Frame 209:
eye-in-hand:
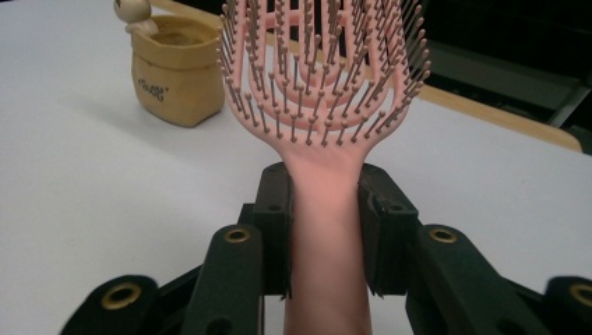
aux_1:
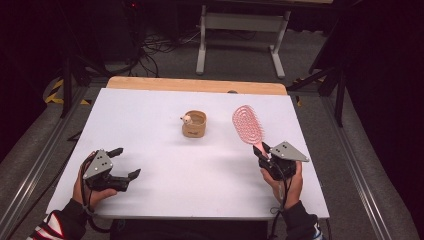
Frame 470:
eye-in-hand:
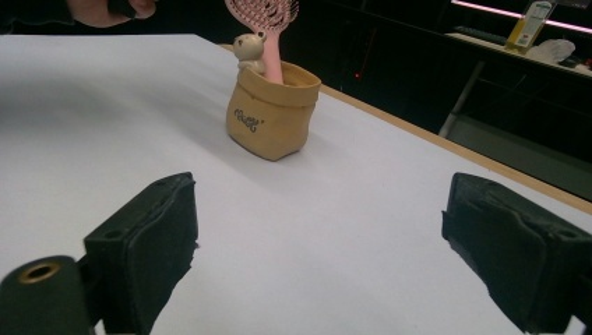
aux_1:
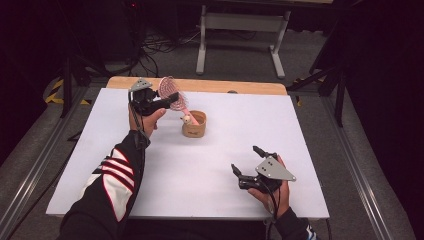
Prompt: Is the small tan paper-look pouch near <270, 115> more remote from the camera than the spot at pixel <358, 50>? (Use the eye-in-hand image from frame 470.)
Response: Nope.

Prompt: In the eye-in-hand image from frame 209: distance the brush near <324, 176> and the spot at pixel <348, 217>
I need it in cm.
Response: They're about 1.4 centimetres apart.

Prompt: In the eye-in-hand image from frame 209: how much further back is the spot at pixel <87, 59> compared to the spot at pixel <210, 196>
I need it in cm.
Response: 13.3 centimetres.

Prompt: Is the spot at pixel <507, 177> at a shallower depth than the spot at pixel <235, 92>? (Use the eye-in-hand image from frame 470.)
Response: Nope.

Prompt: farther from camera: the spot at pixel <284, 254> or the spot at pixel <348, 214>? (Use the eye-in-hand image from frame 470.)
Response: That would be the spot at pixel <348, 214>.

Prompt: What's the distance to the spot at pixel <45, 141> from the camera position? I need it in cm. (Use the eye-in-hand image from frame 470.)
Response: It's roughly 24.8 centimetres from the lens.

